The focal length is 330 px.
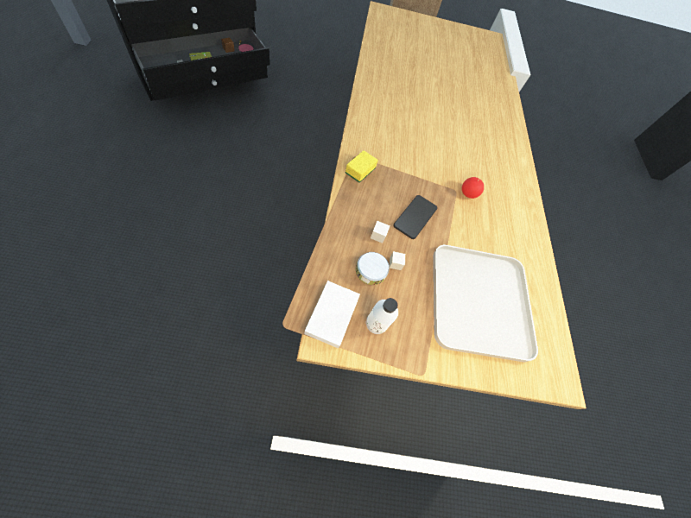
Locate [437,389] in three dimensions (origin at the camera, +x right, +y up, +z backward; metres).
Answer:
(0.427, -0.607, -1.512)

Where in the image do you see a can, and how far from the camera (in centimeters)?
(372, 268), 83.9 centimeters

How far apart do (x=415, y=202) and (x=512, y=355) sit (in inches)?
19.66

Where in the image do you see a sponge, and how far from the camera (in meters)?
[361, 166], 1.001 meters

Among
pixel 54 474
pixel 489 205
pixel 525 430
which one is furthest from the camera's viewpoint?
pixel 525 430

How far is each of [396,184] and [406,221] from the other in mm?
149

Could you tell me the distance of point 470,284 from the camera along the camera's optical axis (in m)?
0.897

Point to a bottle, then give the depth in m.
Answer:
(382, 315), 0.707 m

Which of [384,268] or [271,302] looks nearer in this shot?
[384,268]

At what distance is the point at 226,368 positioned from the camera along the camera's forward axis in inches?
55.90

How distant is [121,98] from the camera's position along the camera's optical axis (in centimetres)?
208.2

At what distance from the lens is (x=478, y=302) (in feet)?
2.867

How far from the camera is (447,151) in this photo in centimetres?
115.2

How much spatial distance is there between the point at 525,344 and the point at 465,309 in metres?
0.172

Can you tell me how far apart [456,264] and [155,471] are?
4.317 feet

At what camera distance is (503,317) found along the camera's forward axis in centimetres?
86.4

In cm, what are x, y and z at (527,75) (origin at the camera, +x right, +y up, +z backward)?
(81.0, 81.8, -145.1)

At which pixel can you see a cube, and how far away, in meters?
(380, 231), 0.894 meters

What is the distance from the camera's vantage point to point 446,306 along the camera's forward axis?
2.805ft

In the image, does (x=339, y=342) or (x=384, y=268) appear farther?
(x=384, y=268)

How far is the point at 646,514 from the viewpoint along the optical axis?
54.92 inches
